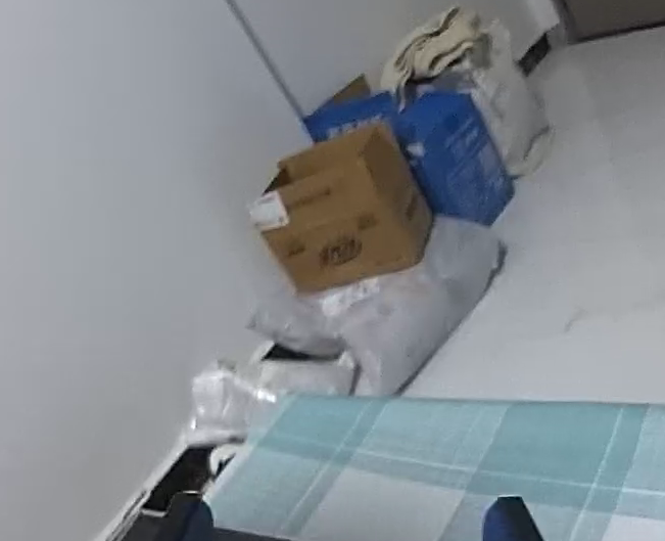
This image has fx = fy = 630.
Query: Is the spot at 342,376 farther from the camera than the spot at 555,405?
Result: yes
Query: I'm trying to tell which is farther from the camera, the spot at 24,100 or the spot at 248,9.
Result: the spot at 248,9
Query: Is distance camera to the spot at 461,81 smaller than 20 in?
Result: no
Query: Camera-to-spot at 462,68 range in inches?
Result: roughly 52 in
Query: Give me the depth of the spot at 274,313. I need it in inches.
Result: roughly 47 in
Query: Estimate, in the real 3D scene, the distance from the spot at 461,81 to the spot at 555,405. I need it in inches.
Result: roughly 46 in
